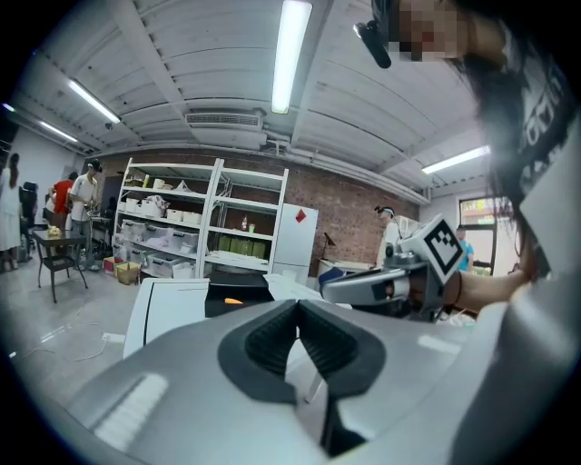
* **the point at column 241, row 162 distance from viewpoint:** 2476mm
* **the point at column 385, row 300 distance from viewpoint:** 128mm
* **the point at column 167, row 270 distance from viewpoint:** 1548mm
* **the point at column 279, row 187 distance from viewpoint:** 2325mm
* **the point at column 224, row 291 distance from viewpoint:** 490mm
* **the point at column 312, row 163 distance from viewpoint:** 2486mm
